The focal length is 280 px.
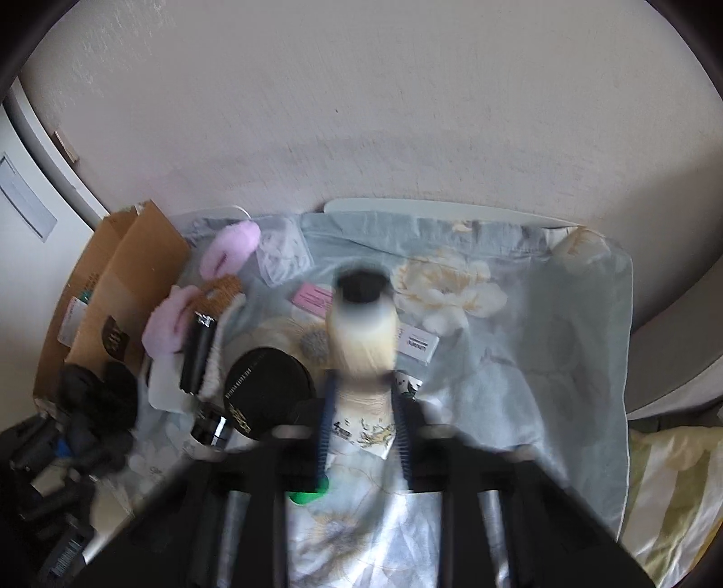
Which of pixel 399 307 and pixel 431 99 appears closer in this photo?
pixel 431 99

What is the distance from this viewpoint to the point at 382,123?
0.183m

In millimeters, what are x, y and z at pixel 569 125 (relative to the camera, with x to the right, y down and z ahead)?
(153, -132, 129)

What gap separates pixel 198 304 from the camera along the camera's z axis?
0.224 m

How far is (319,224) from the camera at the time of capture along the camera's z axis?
283 millimetres

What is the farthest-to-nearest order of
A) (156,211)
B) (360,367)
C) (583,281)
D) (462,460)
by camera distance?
(156,211) > (583,281) > (360,367) > (462,460)

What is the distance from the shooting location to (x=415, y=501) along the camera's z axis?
0.157 metres

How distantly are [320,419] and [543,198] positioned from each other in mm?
243

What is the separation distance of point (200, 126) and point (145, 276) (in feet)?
0.586

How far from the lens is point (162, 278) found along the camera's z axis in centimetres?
27.9

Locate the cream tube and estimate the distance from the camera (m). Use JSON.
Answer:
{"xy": [361, 339], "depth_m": 0.118}

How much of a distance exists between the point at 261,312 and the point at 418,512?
0.218 meters

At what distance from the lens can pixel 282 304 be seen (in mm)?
254

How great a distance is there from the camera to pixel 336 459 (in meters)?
0.182

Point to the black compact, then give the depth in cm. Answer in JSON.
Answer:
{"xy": [267, 385], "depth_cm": 19.2}

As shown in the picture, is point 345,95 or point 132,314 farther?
point 132,314

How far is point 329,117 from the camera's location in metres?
0.189

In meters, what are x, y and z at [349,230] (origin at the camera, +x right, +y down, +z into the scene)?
(-0.013, -0.074, 0.270)

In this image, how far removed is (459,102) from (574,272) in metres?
0.171
